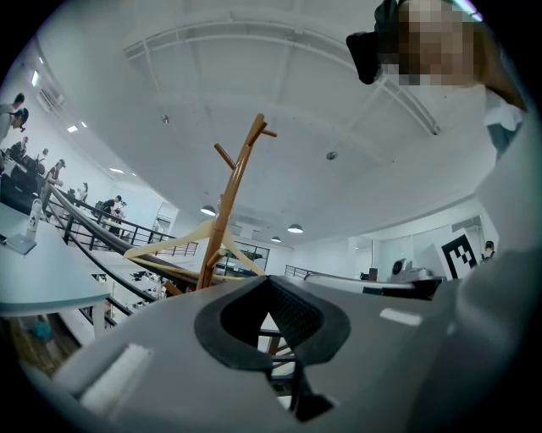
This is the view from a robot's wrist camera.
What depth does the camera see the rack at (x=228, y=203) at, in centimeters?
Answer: About 32.7cm.
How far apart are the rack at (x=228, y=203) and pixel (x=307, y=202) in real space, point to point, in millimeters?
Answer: Straight line: 4030mm.
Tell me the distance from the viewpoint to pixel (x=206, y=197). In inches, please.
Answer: Close to 186.1in.
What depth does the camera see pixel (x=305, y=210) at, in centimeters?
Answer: It's about 451.5cm away.
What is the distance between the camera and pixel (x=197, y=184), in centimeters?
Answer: Depth: 400.0cm.
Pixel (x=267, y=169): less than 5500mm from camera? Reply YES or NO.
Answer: YES
